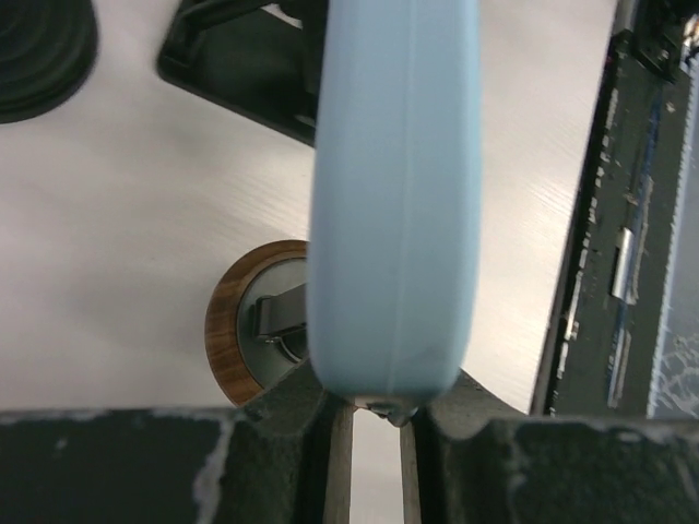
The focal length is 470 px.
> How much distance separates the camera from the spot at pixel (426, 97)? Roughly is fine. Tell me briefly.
Approximately 6 centimetres.
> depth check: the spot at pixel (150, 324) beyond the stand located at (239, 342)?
Yes
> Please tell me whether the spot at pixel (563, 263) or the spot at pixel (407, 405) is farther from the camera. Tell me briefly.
The spot at pixel (563, 263) is deeper.
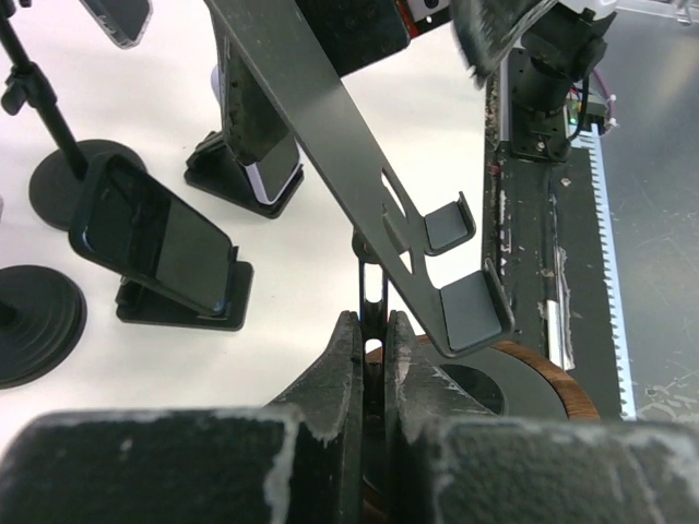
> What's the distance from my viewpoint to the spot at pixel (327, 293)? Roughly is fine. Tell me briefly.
Roughly 46 centimetres from the viewpoint.
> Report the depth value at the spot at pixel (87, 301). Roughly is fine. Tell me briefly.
I'd estimate 45 centimetres.
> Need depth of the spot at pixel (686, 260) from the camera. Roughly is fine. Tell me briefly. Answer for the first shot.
That's 46 centimetres.
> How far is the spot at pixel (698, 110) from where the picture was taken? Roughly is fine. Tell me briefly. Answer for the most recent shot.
61 centimetres, roughly.
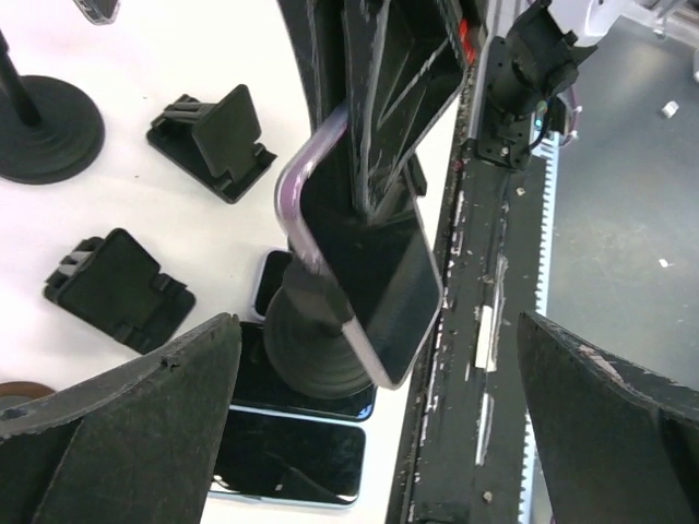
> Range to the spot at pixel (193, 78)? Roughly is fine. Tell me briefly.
53 centimetres or so.
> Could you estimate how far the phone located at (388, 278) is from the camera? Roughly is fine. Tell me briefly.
That's 23 centimetres.
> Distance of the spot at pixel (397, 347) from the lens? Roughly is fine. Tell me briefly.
Somewhere near 25 centimetres.
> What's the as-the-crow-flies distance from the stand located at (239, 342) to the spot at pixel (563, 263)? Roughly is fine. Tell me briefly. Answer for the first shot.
That's roughly 30 centimetres.
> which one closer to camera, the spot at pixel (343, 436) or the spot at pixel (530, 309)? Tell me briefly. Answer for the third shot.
I'd say the spot at pixel (343, 436).
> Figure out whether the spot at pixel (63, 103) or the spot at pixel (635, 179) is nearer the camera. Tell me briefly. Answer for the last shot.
The spot at pixel (63, 103) is in front.
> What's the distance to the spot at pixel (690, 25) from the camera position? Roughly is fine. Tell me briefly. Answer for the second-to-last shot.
The depth is 71 centimetres.
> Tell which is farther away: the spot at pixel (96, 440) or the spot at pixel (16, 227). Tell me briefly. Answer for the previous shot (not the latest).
the spot at pixel (16, 227)
